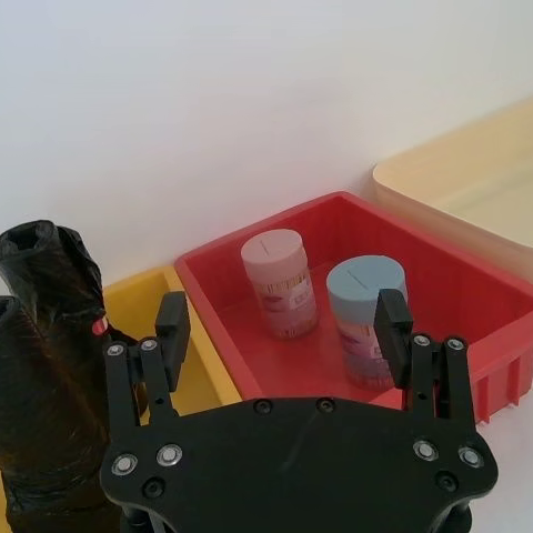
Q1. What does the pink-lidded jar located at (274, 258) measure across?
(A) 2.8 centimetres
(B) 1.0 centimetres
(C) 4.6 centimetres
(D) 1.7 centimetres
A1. C

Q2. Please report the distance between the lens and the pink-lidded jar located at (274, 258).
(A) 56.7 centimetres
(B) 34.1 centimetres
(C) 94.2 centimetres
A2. B

